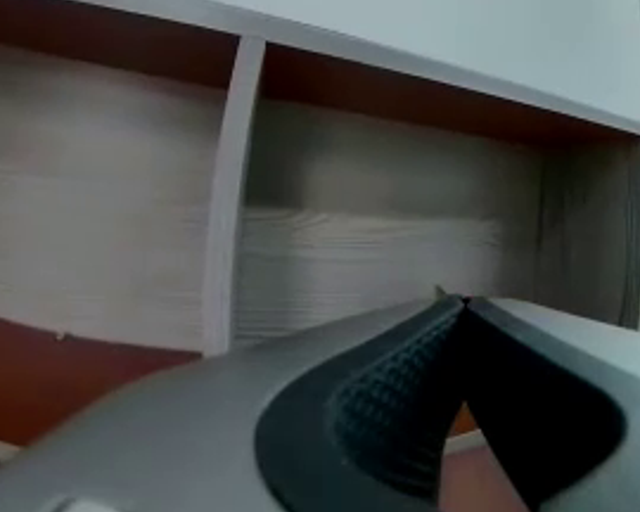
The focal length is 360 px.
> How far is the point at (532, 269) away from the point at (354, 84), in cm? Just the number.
28.9
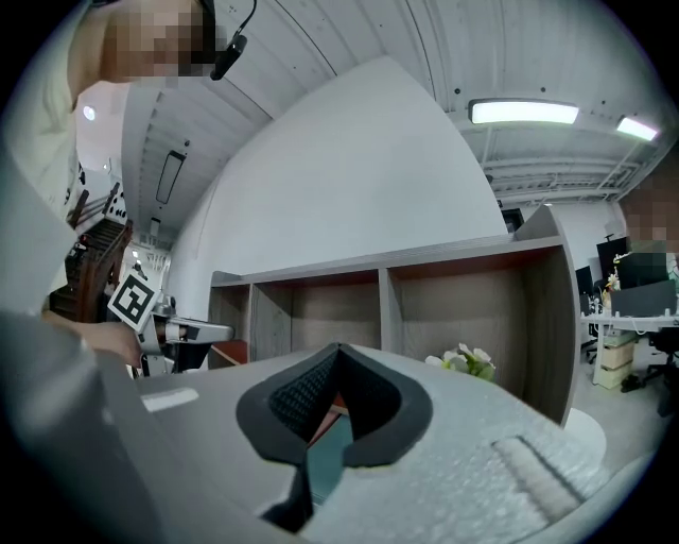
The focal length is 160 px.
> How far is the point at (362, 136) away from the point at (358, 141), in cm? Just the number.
2.9
